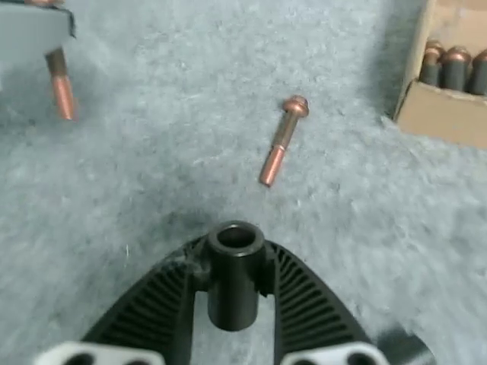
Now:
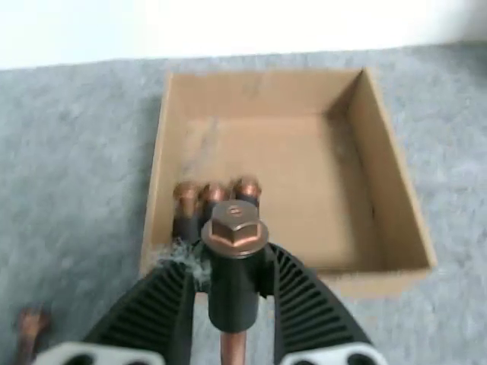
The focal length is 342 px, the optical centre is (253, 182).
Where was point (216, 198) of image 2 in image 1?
[459, 58]
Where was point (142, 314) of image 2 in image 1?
on the gripper
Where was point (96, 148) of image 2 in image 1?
[345, 11]
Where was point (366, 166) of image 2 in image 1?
out of view
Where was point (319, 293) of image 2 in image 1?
on the gripper
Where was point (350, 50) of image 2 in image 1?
out of view
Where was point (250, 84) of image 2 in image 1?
out of view
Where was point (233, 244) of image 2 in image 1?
moved
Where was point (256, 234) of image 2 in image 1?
moved
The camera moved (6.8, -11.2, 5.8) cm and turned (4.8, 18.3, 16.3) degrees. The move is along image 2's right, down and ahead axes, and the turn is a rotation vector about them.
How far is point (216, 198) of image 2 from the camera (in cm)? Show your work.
Match in image 1: (459, 58)
Lens distortion: small
Corrected for the turn = (459, 58) rotated by (-4.8, -18.3, -16.3) degrees = (296, 70)
Disparity in y = 70 - 198 = -128 px
Pixels from centre = 70 - 182 = -112 px
Depth = (focal length · move down - pixels from centre · move ahead) / disparity = (342 · (-11.2) - (-112) · 5.8) / (-128) = (-3830.4 - (-649.6)) / (-128) = -3180.8 / (-128) = 24.9 cm
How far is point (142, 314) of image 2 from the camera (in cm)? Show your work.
Match in image 1: it moves with the camera, so can't triangulate
Estimated depth ≈ 8.8 cm
